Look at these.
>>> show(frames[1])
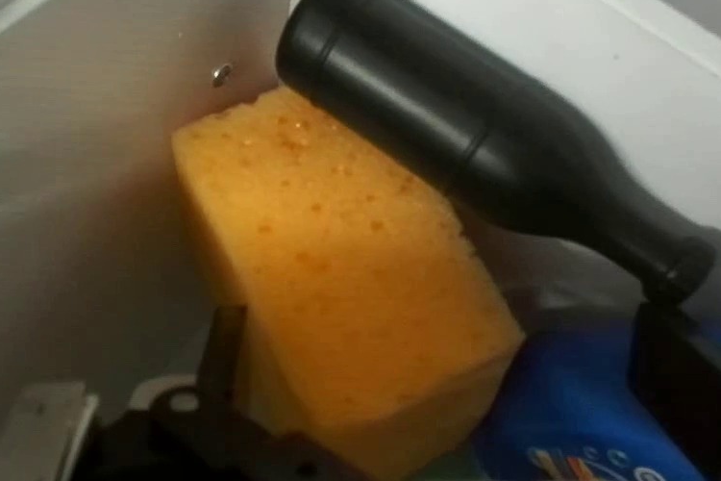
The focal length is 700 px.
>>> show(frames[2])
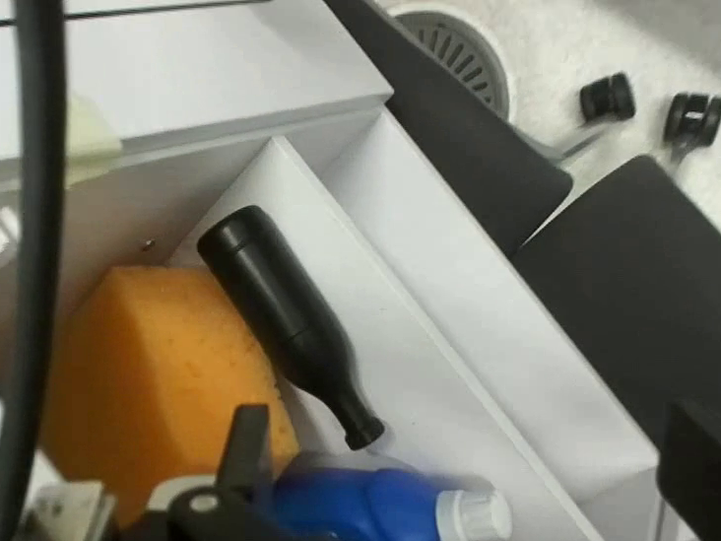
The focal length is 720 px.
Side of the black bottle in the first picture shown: right.
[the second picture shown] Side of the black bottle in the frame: left.
